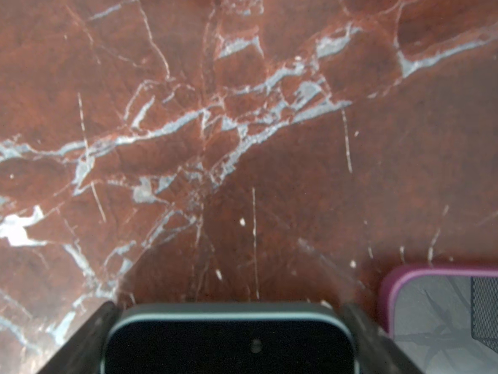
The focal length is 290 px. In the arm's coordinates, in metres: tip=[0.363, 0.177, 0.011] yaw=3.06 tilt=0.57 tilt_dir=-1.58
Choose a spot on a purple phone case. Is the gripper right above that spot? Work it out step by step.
Purple phone case: pixel (487, 272)
Spot straight below the gripper: (221, 316)
Offset right in the image ≈ 0.083 m
Offset up in the image ≈ 0.015 m
Image right, in the arm's axes = (cos(yaw), sin(yaw)) = (cos(3.06), sin(3.06)) = (-0.997, 0.082)
Image up, in the arm's axes = (-sin(yaw), cos(yaw)) = (-0.082, -0.997)
Move = offset right · image right + offset up · image up = 0.083 · (-0.997, 0.082) + 0.015 · (-0.082, -0.997) = (-0.084, -0.008) m
Target = tip + move = (0.363, 0.177) + (-0.084, -0.008) = (0.279, 0.169) m
Distance to move = √((-0.084)² + (-0.008)²) = 0.084 m
Lined up (within 0.02 m)? 0.084 ≥ 0.02, so no
